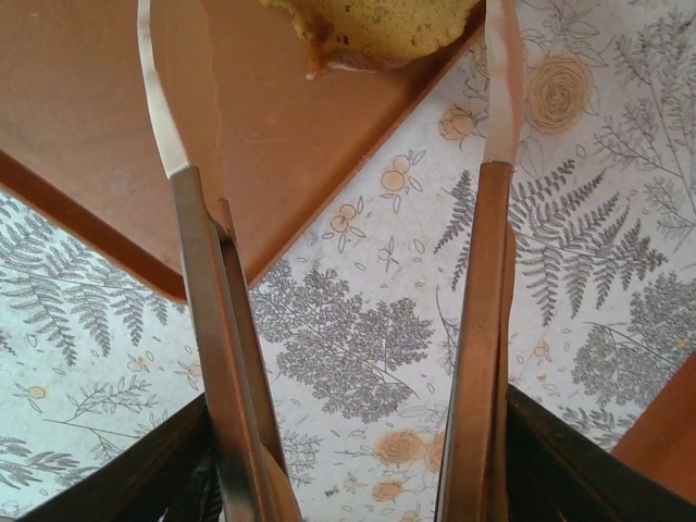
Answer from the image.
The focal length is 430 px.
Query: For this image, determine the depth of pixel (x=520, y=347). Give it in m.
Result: 0.276
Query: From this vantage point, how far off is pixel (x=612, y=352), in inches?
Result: 11.4
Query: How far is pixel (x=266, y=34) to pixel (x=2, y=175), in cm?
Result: 13.6
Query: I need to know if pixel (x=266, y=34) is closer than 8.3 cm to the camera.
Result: no
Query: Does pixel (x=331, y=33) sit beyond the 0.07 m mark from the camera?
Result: yes
